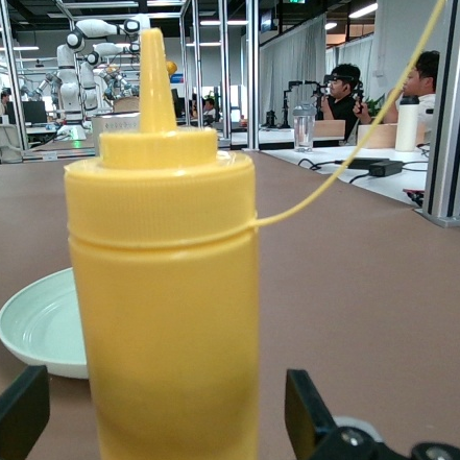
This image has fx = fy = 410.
In the wrist camera frame, the gripper points at the bottle at (161, 209) by going up.
